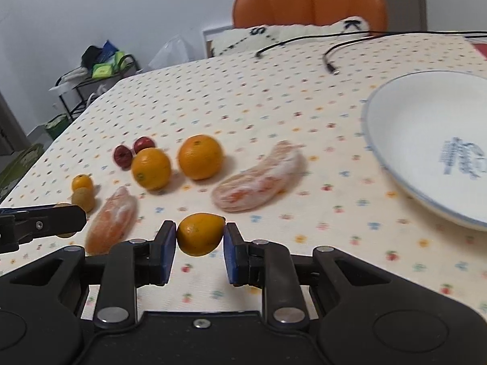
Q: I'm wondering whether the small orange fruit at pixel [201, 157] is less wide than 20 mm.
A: Nope.
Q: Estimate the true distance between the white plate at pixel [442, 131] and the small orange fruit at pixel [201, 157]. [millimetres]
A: Somewhere around 231 mm.
